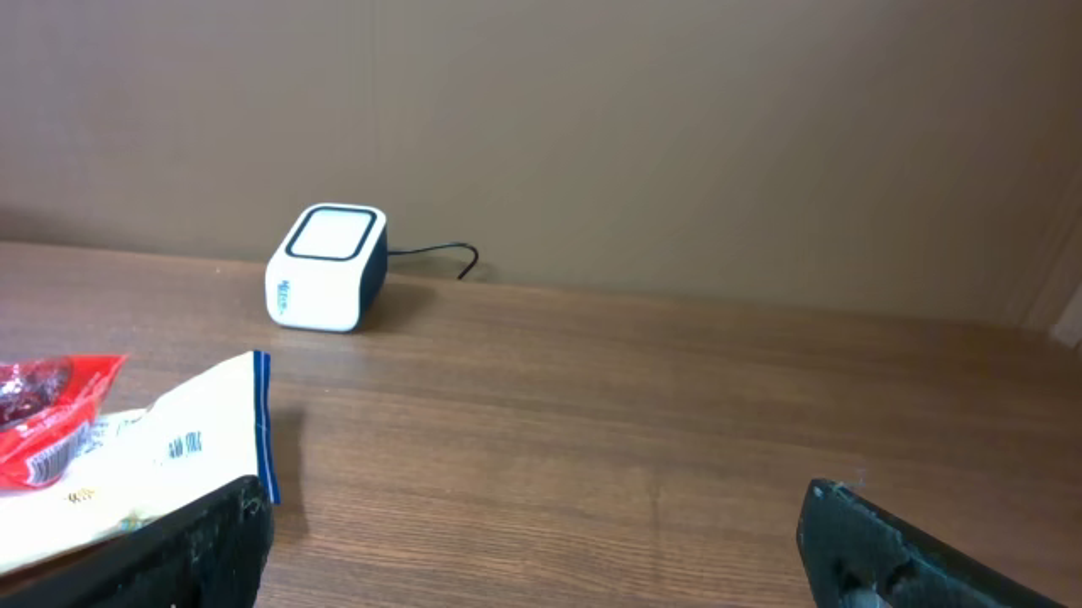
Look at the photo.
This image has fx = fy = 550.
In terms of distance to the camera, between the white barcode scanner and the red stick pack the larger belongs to the white barcode scanner.
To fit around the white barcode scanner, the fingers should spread eleven centimetres.
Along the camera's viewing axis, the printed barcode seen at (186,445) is thirty centimetres out.
